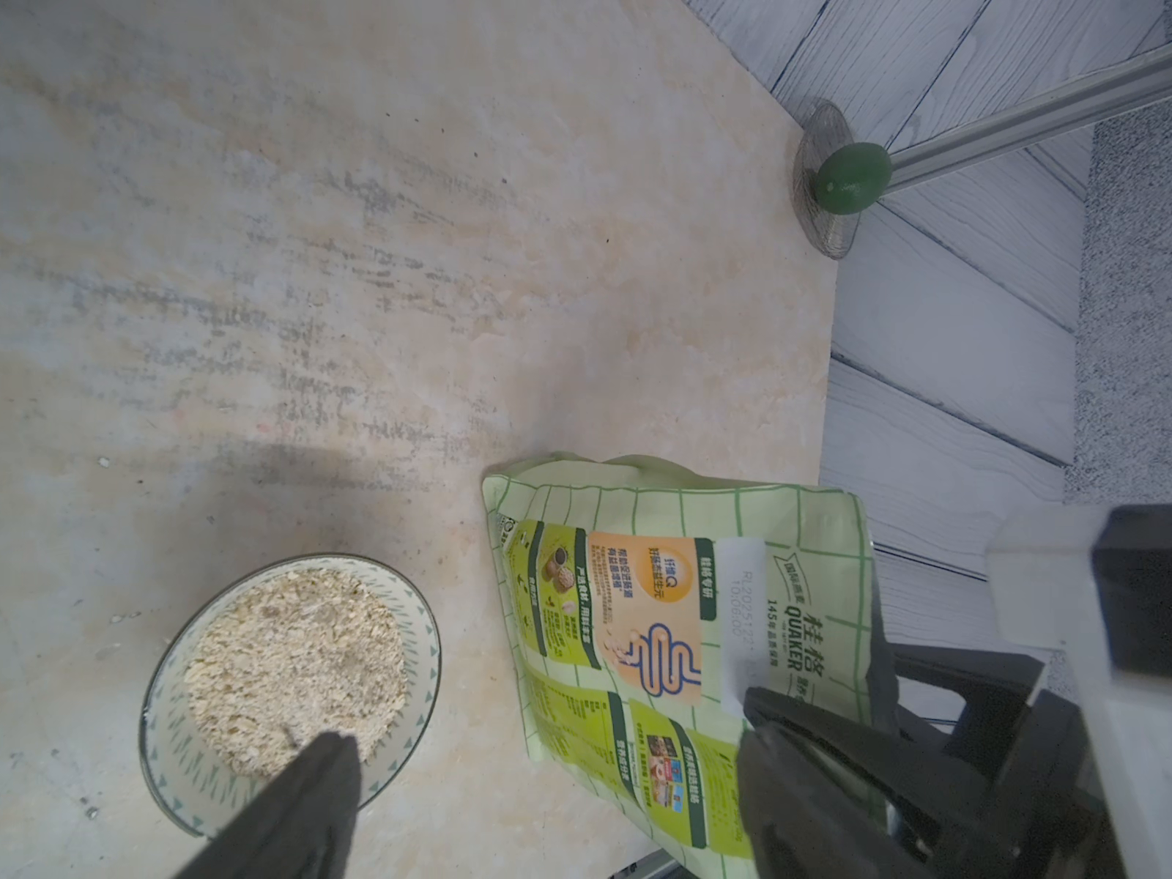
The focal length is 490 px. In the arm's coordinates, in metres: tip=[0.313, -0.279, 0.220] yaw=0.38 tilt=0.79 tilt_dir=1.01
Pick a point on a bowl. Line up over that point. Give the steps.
Bowl: pixel (201, 792)
Going straight down, the gripper lands at: (306, 575)
Gap right in the picture ≈ -0.041 m
Gap up in the picture ≈ -0.074 m
Picture right, in the arm's axes = (cos(yaw), sin(yaw)) = (cos(0.38), sin(0.38)) = (0.929, 0.371)
Picture up, in the arm's axes = (-sin(yaw), cos(yaw)) = (-0.371, 0.929)
Move = gap right × picture right + gap up × picture up = -0.041 × (0.929, 0.371) + (-0.074) × (-0.371, 0.929) = (-0.011, -0.084) m
Target = tip + move = (0.313, -0.279) + (-0.011, -0.084) = (0.302, -0.363) m
Distance to move = √((-0.011)² + (-0.084)²) = 0.085 m
Lined up already (within 0.02 m)? 0.085 ≥ 0.02, so no
